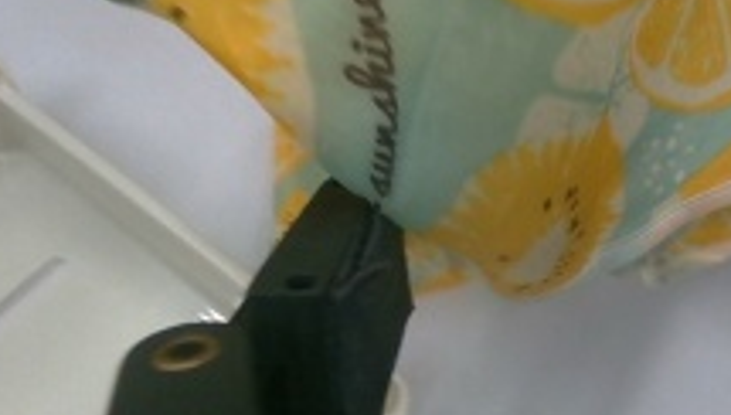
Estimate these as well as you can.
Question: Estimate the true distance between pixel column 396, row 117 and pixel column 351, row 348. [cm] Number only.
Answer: 2.5

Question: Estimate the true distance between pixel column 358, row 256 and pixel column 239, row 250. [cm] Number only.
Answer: 20.5

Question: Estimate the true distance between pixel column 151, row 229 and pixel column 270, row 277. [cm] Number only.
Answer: 18.8

